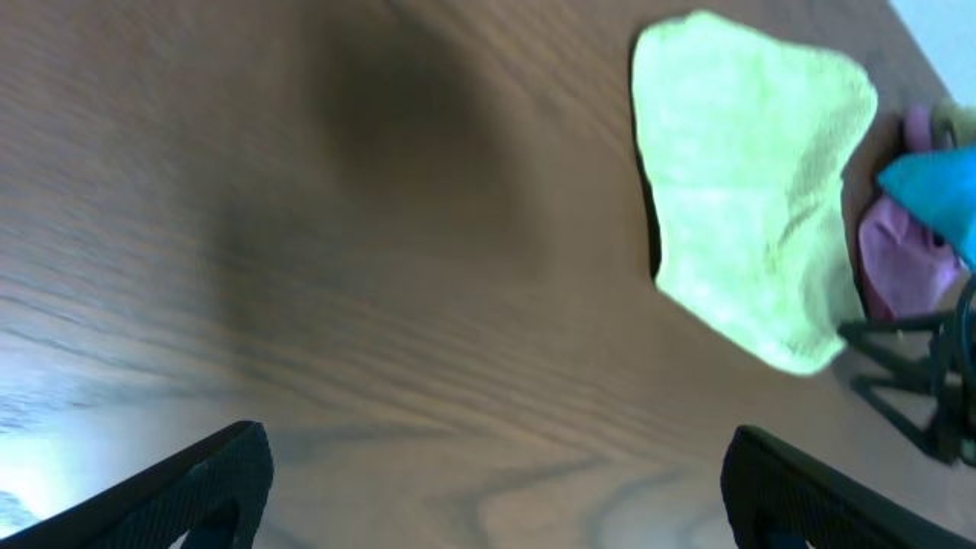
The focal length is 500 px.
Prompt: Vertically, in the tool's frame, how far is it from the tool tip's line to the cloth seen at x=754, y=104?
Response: 22 millimetres up

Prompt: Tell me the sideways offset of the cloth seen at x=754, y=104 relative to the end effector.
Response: 211 millimetres right

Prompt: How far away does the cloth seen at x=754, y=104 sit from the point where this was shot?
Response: 395 millimetres

